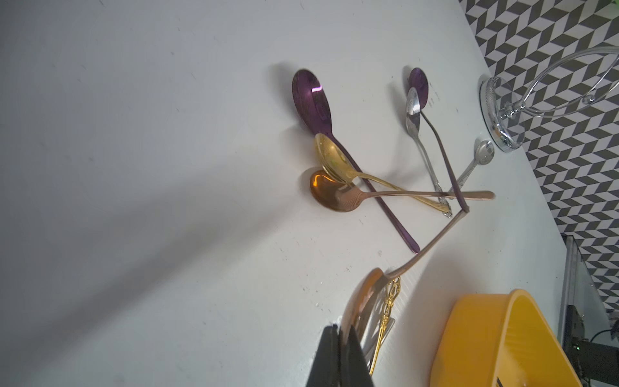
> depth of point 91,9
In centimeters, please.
13.6cm
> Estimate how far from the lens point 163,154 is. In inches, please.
5.6in
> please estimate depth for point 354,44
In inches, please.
10.5in
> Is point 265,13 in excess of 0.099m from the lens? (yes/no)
yes
